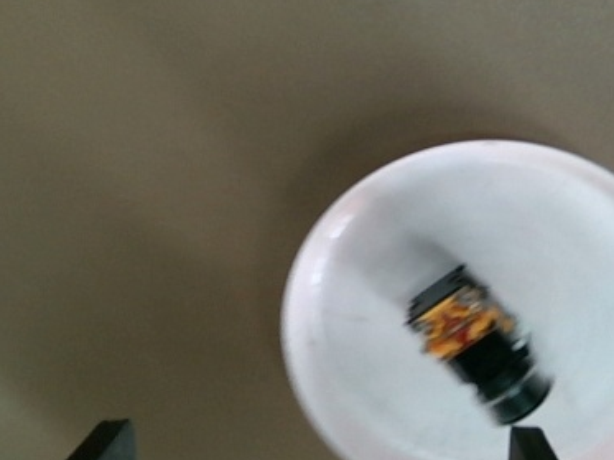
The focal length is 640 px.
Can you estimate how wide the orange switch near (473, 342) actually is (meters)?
0.035 meters.
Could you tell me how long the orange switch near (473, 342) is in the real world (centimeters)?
6.9 centimeters.
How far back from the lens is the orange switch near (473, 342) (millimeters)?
273 millimeters.
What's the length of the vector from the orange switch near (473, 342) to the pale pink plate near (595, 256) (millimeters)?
67 millimeters.
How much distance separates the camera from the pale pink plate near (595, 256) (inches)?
11.1 inches.
